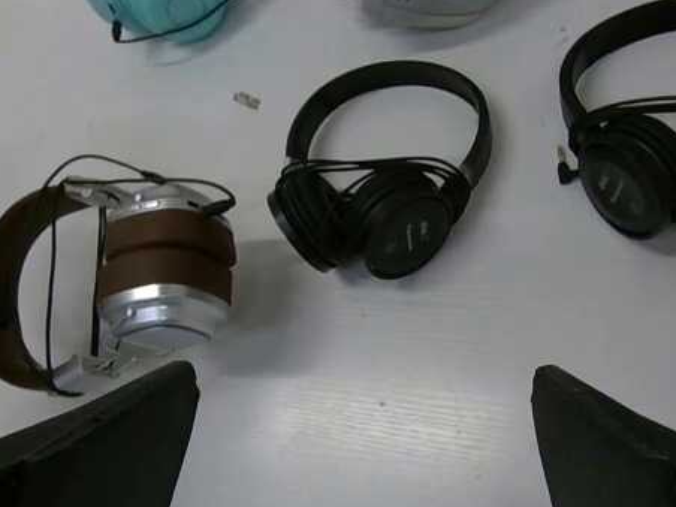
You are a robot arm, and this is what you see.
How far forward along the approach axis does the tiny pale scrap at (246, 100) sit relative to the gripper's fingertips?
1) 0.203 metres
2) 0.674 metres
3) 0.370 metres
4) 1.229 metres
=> 3) 0.370 metres
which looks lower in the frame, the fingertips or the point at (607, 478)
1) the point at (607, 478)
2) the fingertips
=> 1) the point at (607, 478)
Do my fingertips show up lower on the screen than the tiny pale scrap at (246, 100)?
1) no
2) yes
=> 2) yes
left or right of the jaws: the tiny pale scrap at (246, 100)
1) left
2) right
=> 1) left
